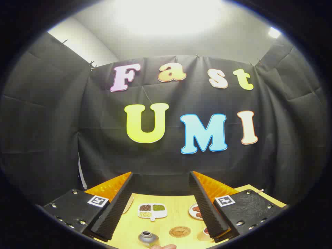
estimated depth of the white divided dish at [151, 211] (cm) = 42.6
the spot at pixel [147, 213] distance from viewpoint (cm) = 40.9
point-to-point distance the white divided dish at [151, 211]–the spot at pixel [190, 203] (cm) = 23.6
